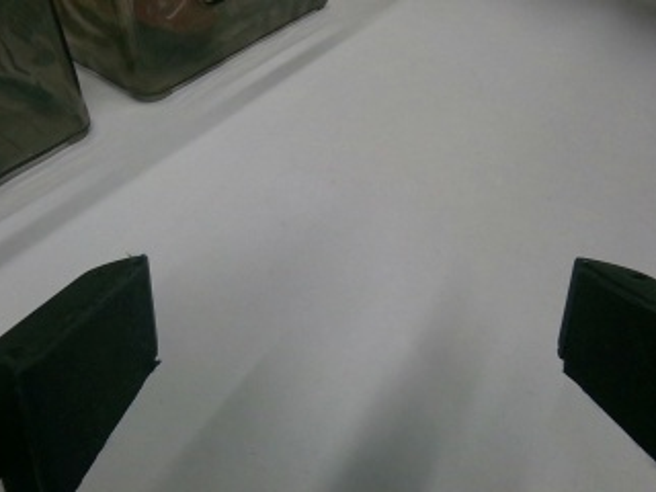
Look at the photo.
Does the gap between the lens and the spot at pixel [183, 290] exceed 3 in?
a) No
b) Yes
b)
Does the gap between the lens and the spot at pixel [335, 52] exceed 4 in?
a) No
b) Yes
b)
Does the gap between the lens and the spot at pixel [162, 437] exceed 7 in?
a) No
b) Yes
a)
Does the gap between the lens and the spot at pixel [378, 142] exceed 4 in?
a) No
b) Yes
b)
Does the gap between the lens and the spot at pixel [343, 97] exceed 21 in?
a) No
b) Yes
a)
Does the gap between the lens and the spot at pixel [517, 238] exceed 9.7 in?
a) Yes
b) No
b)
